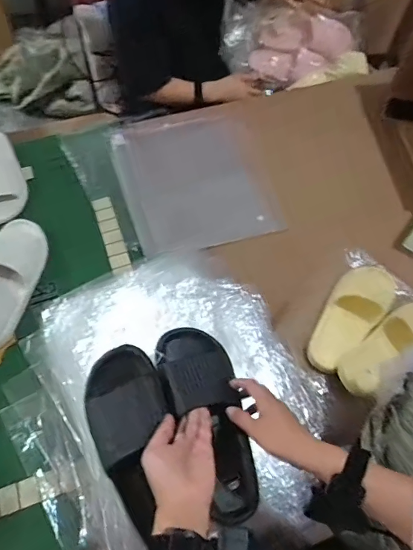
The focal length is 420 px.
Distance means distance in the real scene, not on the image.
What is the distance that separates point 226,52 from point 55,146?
59.9cm

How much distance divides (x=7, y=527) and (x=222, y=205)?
2.229 ft

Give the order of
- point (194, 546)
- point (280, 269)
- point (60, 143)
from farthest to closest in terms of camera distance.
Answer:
1. point (60, 143)
2. point (280, 269)
3. point (194, 546)

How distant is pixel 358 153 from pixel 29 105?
4.296ft

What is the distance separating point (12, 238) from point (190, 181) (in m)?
0.380

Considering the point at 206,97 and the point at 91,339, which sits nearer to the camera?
the point at 91,339

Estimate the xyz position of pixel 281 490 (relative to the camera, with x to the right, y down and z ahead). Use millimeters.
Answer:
(115, 329, 648)

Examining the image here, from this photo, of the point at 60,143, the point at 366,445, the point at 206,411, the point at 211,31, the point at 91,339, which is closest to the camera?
the point at 206,411

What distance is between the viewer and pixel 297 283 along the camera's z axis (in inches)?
31.29

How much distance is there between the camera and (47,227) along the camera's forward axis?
928 millimetres

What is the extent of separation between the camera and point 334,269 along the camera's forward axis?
734mm

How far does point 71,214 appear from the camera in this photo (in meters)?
0.928

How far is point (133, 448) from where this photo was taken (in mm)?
542

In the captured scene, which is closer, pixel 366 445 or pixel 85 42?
pixel 366 445

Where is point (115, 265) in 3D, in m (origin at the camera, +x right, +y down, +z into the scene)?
(-0.179, -0.020, 0.835)

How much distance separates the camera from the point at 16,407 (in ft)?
2.266

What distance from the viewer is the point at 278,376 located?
0.715 metres

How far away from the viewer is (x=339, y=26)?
1.064 m

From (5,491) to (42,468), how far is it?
0.059 metres

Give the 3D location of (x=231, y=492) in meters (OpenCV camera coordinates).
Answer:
(0.034, 0.292, 0.571)

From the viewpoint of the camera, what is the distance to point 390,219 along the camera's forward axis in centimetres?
104.5

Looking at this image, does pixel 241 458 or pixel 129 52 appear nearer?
pixel 241 458

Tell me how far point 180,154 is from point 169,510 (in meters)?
0.703
